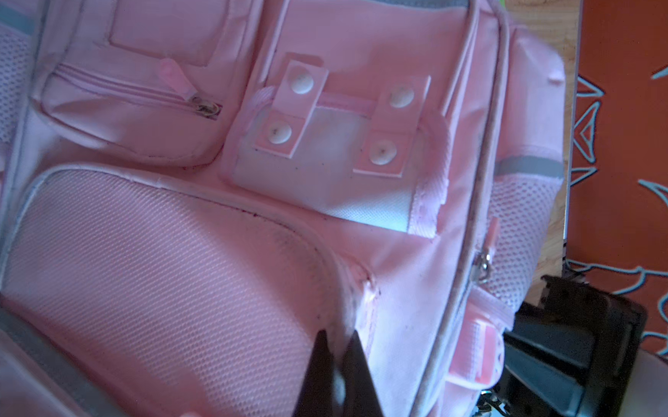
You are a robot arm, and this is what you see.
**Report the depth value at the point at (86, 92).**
0.160 meters

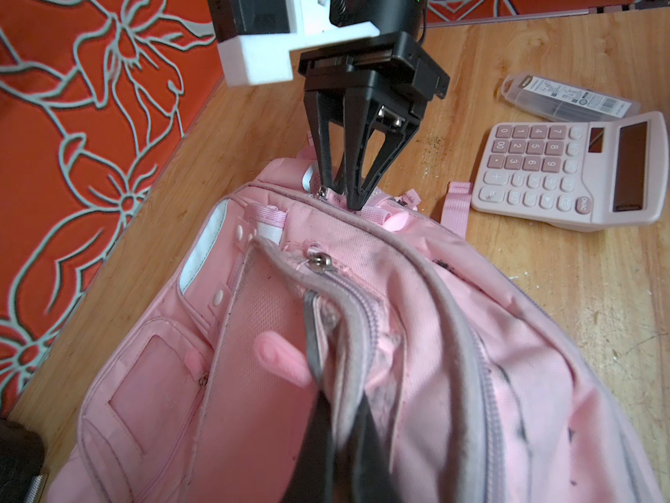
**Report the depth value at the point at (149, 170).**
0.500 meters

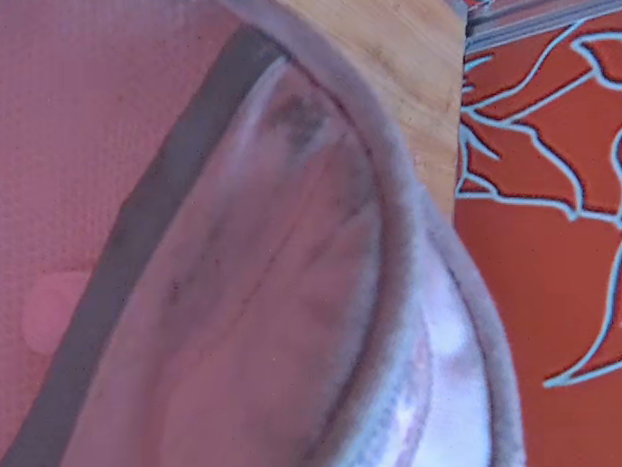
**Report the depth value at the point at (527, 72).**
0.748 meters

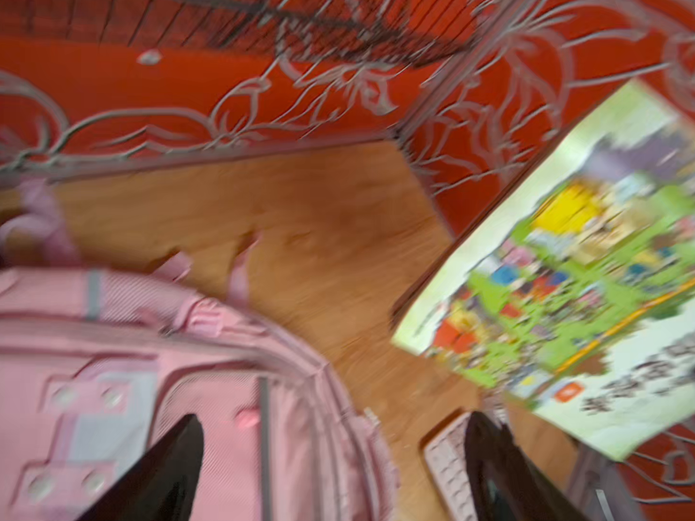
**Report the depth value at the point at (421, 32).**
0.524 meters

